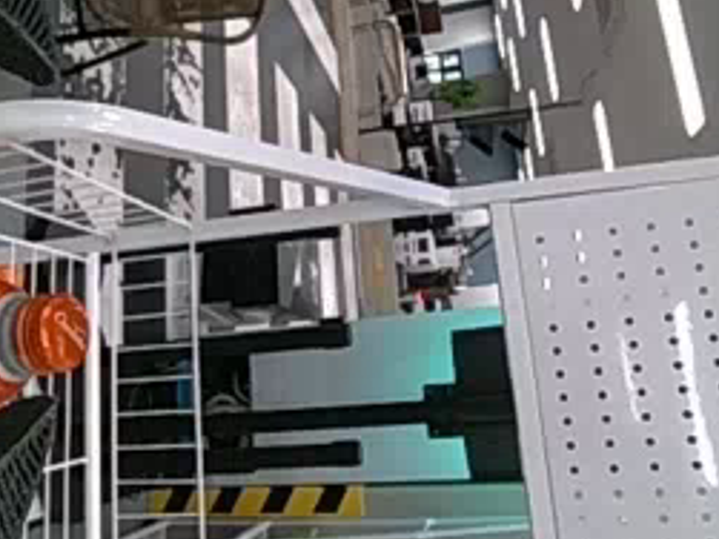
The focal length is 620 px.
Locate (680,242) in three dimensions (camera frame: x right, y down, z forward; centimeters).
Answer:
(21.9, -1.9, 44.5)

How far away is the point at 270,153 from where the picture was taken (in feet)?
1.15

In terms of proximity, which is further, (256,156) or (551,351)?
(551,351)

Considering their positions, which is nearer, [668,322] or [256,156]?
[256,156]

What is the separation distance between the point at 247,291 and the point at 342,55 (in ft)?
16.93

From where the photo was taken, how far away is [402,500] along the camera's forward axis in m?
2.10

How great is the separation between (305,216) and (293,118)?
441.7 cm

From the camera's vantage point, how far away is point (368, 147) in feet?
22.61

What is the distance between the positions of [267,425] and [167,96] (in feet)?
6.33

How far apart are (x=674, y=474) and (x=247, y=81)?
12.073 feet

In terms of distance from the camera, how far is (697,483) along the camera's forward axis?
425 millimetres

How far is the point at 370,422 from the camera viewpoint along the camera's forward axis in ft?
4.36

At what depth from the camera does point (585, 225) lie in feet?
1.50

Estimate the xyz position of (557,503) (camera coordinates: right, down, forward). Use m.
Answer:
(0.131, 0.156, 0.436)

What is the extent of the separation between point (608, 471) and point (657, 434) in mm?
40

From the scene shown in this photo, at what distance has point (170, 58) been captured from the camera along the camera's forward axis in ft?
8.90

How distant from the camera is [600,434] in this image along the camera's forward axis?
43.7 centimetres

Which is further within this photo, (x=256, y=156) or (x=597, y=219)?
(x=597, y=219)

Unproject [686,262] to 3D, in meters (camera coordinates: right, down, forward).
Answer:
(0.221, -0.006, 0.442)

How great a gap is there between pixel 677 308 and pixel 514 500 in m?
1.76

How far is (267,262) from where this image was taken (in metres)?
2.01
